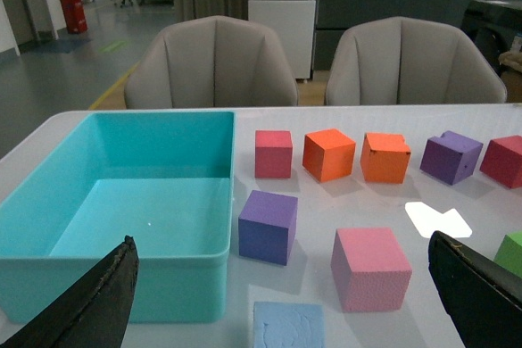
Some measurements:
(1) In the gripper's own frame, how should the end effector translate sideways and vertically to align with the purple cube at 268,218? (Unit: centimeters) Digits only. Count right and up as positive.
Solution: 2.2, -18.7
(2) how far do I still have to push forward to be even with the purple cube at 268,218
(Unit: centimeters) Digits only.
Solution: 23.8
